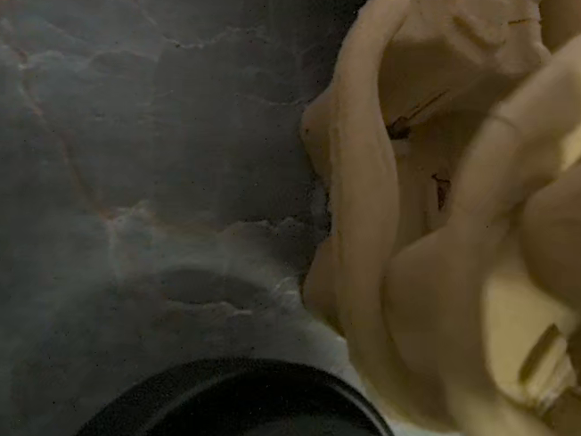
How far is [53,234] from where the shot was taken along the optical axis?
0.139m

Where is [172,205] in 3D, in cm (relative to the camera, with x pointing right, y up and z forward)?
(-2.6, 0.4, 15.4)

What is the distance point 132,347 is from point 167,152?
0.042 m

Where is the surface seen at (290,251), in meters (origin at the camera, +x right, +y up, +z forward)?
(0.002, -0.008, 0.173)

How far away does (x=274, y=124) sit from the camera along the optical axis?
0.566 ft

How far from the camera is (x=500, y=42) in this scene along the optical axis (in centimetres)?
16.2

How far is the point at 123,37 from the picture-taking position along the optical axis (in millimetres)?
149

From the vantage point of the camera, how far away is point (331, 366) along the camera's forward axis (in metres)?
0.179

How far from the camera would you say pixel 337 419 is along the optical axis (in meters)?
0.132

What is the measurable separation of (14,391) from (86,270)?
2.4 cm

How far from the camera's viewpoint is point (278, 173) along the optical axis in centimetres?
17.2

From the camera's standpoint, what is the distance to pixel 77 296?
0.141m

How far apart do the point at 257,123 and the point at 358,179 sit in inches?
2.02

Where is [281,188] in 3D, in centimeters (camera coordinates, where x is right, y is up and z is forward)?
(-0.1, 0.8, 17.2)

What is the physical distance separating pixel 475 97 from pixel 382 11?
5.2 centimetres

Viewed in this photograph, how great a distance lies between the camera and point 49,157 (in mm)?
139
